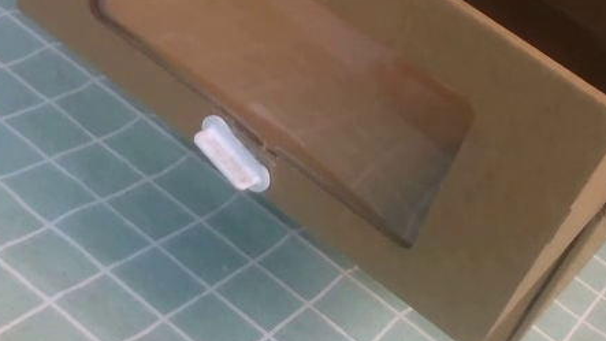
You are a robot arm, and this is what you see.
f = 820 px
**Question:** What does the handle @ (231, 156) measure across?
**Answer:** 1.5 cm

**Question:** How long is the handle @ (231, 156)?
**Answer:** 3.8 cm

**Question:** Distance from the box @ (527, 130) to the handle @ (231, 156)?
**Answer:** 13.4 cm

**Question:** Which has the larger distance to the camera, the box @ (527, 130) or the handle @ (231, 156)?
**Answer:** the handle

